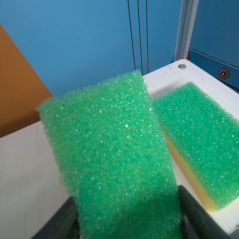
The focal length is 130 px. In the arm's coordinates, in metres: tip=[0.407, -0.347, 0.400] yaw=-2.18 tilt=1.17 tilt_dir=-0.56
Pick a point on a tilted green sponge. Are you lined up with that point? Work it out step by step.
Tilted green sponge: at (110, 145)
Where the gripper would land if lowered straight down: (130, 194)
Error right in the picture ≈ -0.008 m
Error up in the picture ≈ 0.019 m
Picture right, in the arm's axes = (cos(yaw), sin(yaw)) = (cos(-2.18), sin(-2.18)) = (-0.572, -0.820)
Picture up, in the arm's axes = (-sin(yaw), cos(yaw)) = (0.820, -0.572)
Move = error right * picture right + error up * picture up = -0.008 * (-0.572, -0.820) + 0.019 * (0.820, -0.572) = (0.020, -0.004) m
New position = tip + move = (0.407, -0.347) + (0.020, -0.004) = (0.427, -0.351) m
Distance to move = sqrt(0.020^2 + (-0.004)^2) = 0.02040 m
Lined up (within 0.02 m)? 0.02040 >= 0.02, so no
